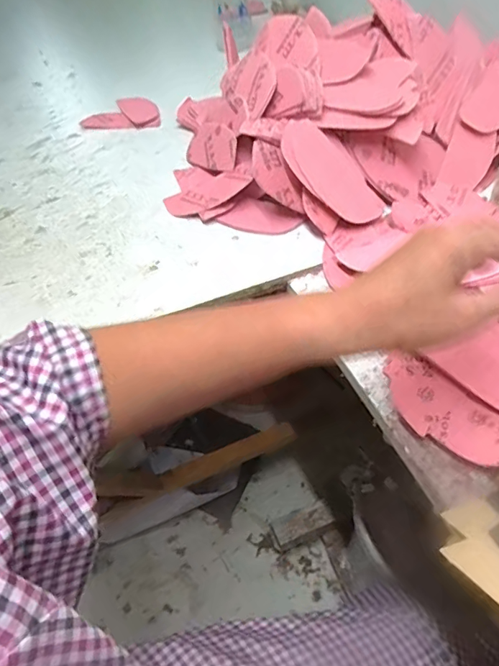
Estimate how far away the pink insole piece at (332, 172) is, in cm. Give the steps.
Edge pixels: (285, 126), (378, 219)
Actual span: about 15.4 cm
Span in pixels = sqrt((378 - 285)^2 + (219 - 126)^2) = 132 px
Focal length: about 470 px
Distance from the camera = focal length * actual span / span in pixels = 470 * 15.4 / 132 = 54.8 cm
